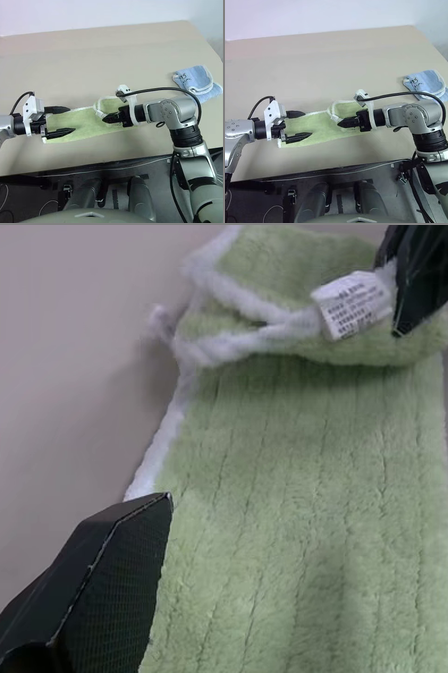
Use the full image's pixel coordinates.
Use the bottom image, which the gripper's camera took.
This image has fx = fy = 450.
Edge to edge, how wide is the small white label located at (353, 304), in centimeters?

About 2.0cm.

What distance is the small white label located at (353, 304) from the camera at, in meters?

About 0.162m.

